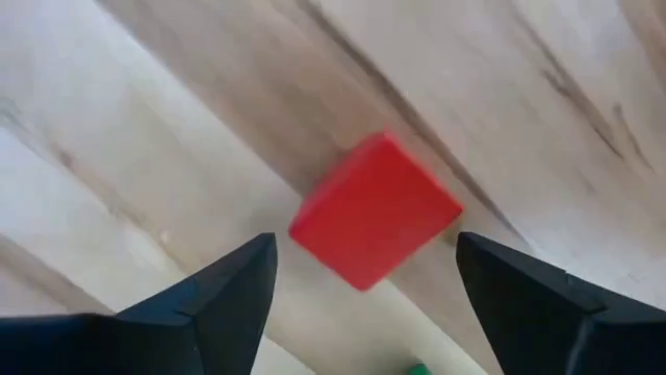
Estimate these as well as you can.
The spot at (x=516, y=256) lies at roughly 9 cm from the camera.
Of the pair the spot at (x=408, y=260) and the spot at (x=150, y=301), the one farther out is the spot at (x=408, y=260).
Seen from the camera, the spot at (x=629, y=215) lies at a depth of 11 cm.
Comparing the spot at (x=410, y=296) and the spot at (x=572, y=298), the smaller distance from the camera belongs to the spot at (x=572, y=298).
